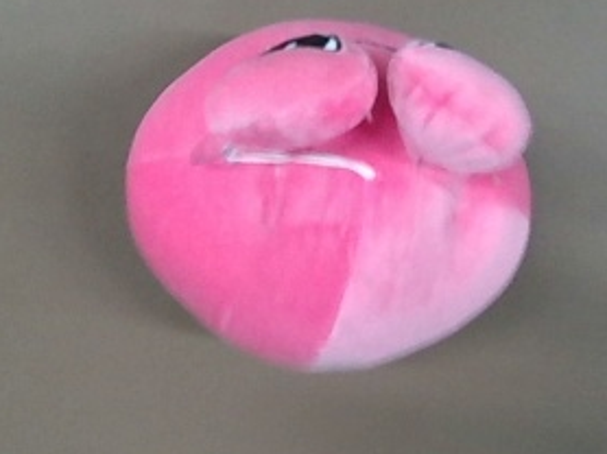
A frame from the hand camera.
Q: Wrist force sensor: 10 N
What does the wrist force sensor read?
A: 10 N
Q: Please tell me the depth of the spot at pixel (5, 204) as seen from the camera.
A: roughly 46.1 centimeters
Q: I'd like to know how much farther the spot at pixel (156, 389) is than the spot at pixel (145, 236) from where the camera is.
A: roughly 9.2 centimeters
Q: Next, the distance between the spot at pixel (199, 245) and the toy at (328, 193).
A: roughly 6.7 centimeters
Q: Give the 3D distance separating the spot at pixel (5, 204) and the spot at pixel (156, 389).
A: roughly 13.6 centimeters
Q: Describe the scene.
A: A soft, plush-looking item in two shades of pink rests on a plain greyish-brown surface. It has two padded flaps, dark eye-like markings and a thin white strip. Nothing else is in view.
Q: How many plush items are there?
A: There is one plush item.
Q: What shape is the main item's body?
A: Roughly round
